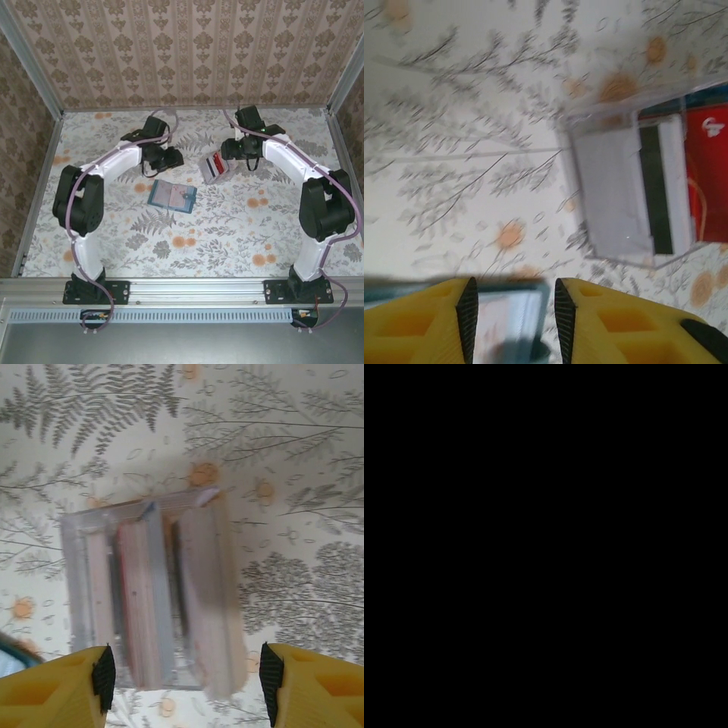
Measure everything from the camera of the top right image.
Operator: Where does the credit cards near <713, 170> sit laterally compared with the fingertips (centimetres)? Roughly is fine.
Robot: 12 cm to the right
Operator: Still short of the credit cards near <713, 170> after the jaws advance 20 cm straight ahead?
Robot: No
